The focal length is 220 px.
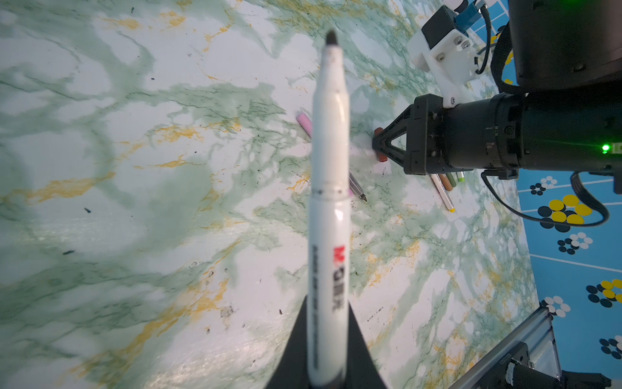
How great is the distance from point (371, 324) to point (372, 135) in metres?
0.214

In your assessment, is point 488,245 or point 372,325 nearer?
point 372,325

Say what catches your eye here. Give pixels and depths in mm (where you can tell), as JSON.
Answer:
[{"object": "white pen", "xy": [330, 202]}, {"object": "short brown pen cap", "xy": [379, 131], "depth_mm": 290}]

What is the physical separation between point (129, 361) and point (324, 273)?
17.1 centimetres

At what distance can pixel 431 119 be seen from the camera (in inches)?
7.69

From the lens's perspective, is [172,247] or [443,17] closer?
[172,247]

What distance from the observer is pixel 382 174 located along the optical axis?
0.294 metres

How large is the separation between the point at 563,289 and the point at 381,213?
2.112 feet

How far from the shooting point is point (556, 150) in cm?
14.2

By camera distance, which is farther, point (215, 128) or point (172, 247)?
point (215, 128)

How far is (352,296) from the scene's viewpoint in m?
0.236

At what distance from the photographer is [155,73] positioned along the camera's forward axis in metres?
0.167

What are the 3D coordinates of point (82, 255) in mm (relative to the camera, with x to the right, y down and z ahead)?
(-146, 42, 131)

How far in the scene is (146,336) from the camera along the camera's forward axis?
14.1cm

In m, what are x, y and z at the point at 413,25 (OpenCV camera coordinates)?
(0.168, -0.273, 0.414)

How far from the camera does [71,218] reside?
0.131m

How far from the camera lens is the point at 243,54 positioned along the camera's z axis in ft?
0.687

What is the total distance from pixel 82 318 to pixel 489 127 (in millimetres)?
294
